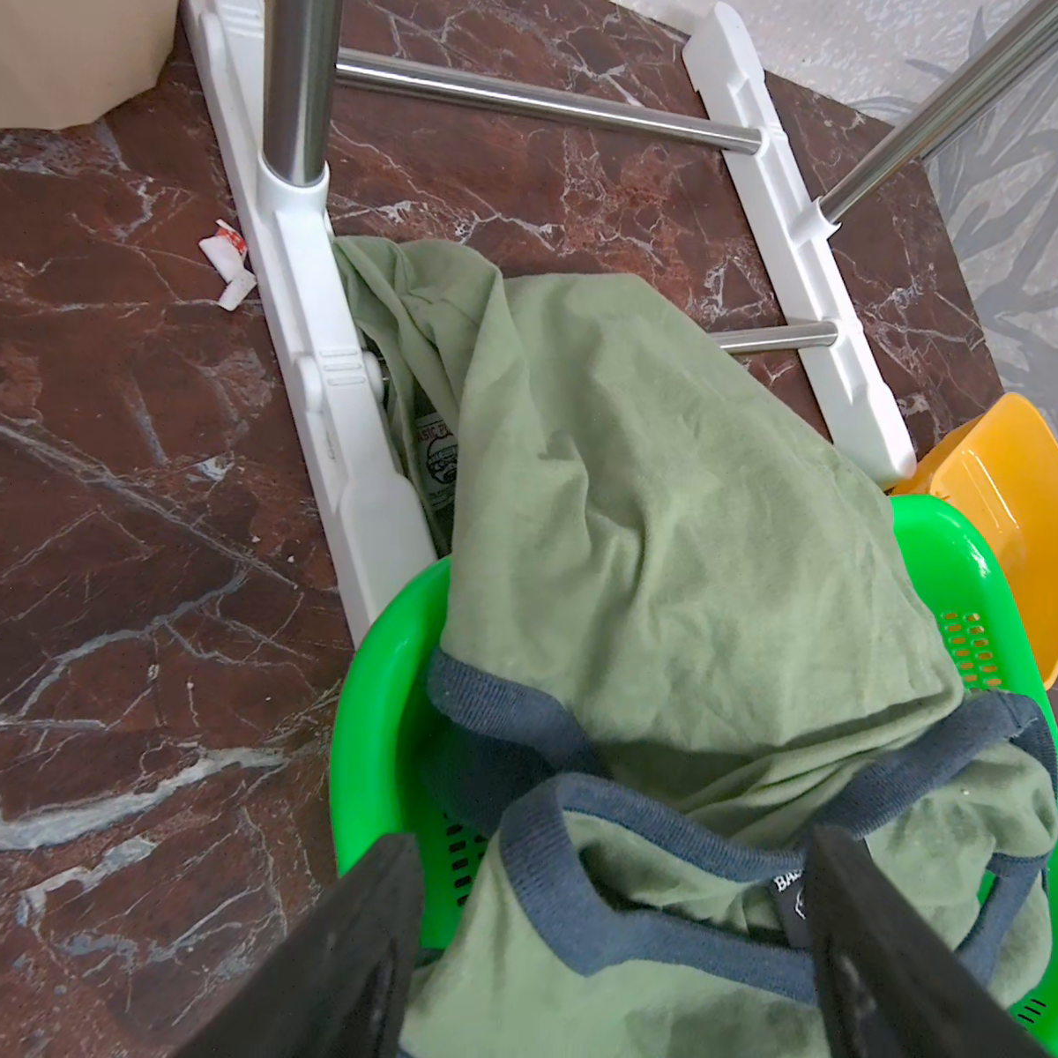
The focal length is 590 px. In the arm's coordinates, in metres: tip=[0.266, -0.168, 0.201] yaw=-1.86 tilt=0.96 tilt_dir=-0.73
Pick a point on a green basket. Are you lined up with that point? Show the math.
Green basket: pixel (377, 795)
Where the gripper would land if lowered vertically: (377, 804)
Gap right in the image ≈ -0.019 m
Gap up in the image ≈ 0.007 m
Image right, in the arm's axes = (cos(yaw), sin(yaw)) = (cos(-1.86), sin(-1.86)) = (-0.285, -0.958)
Image up, in the arm's axes = (-sin(yaw), cos(yaw)) = (0.958, -0.285)
Move = gap right × image right + gap up × image up = -0.019 × (-0.285, -0.958) + 0.007 × (0.958, -0.285) = (0.012, 0.016) m
New position = tip + move = (0.266, -0.168) + (0.012, 0.016) = (0.278, -0.152) m
Length of the move = √(0.012² + 0.016²) = 0.02000 m
Lined up (within 0.02 m)? 0.02000 ≥ 0.02, so no
